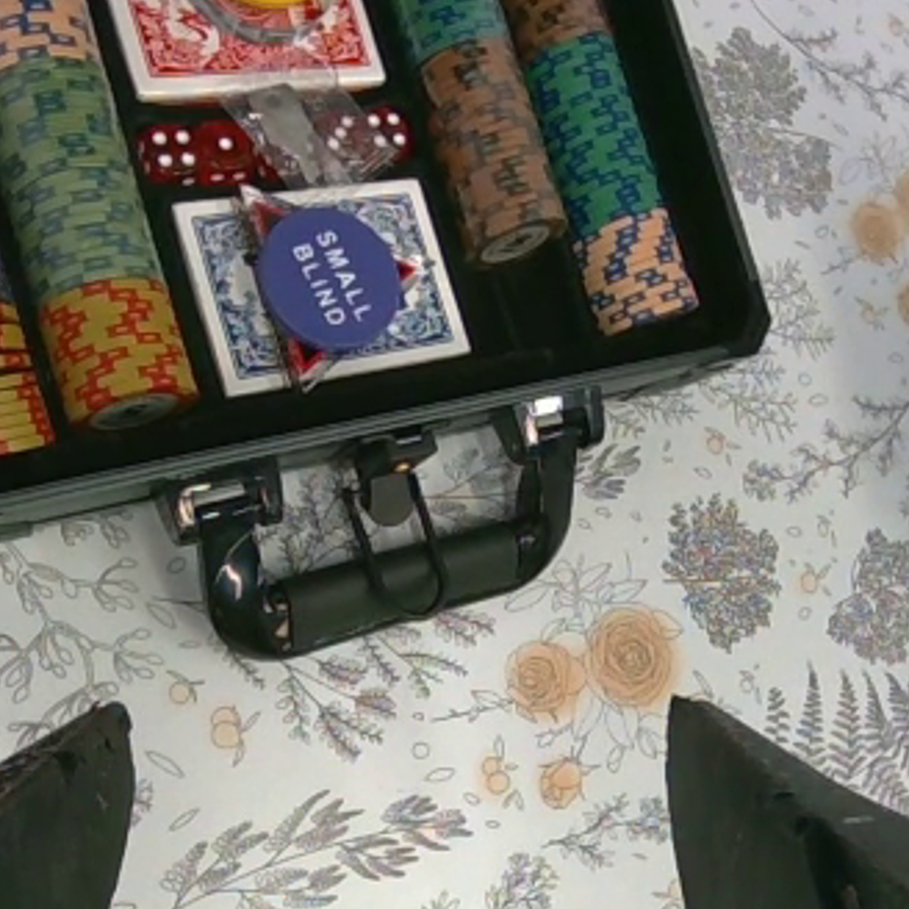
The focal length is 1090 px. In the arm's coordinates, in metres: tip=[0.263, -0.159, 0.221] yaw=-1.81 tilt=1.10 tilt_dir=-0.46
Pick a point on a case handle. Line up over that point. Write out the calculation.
Case handle: pixel (267, 619)
Going straight down, the gripper lands at: (138, 772)
Offset right in the picture ~ 0.034 m
Offset up in the picture ~ 0.046 m
Picture right, in the arm's axes = (cos(yaw), sin(yaw)) = (cos(-1.81), sin(-1.81)) = (-0.237, -0.972)
Picture up, in the arm's axes = (-sin(yaw), cos(yaw)) = (0.972, -0.237)
Move = offset right * picture right + offset up * picture up = 0.034 * (-0.237, -0.972) + 0.046 * (0.972, -0.237) = (0.037, -0.044) m
Target = tip + move = (0.263, -0.159) + (0.037, -0.044) = (0.300, -0.203) m
Length of the move = sqrt(0.037**2 + (-0.044)**2) = 0.057 m
Lined up before the move (within 0.02 m)? 0.057 >= 0.02, so no
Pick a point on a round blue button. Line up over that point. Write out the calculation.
Round blue button: pixel (328, 272)
Going straight down, the gripper lands at: (138, 772)
Offset right in the picture ~ 0.045 m
Offset up in the picture ~ 0.156 m
Picture right, in the arm's axes = (cos(yaw), sin(yaw)) = (cos(-1.81), sin(-1.81)) = (-0.237, -0.972)
Picture up, in the arm's axes = (-sin(yaw), cos(yaw)) = (0.972, -0.237)
Move = offset right * picture right + offset up * picture up = 0.045 * (-0.237, -0.972) + 0.156 * (0.972, -0.237) = (0.141, -0.081) m
Target = tip + move = (0.263, -0.159) + (0.141, -0.081) = (0.404, -0.240) m
Length of the move = sqrt(0.141**2 + (-0.081)**2) = 0.163 m
Lined up before the move (within 0.02 m)? 0.163 >= 0.02, so no
